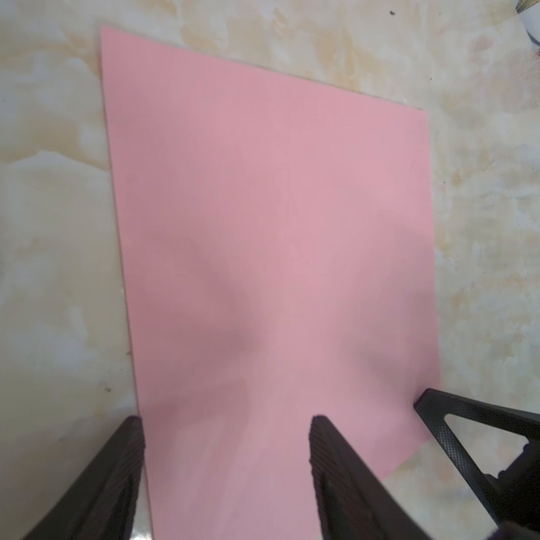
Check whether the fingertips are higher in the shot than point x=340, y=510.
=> Yes.
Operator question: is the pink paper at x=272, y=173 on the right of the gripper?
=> yes
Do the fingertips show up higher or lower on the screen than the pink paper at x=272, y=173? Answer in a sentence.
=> In the frame, the fingertips appear lower than the pink paper at x=272, y=173.
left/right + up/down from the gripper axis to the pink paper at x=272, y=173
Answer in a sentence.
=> The alignment correction needed for the pink paper at x=272, y=173 in the tool frame is 2 cm to the right and 6 cm up.
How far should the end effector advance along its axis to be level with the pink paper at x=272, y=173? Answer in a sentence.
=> In the gripper's forward direction, the gap from the tips to the pink paper at x=272, y=173 measures 7 cm.
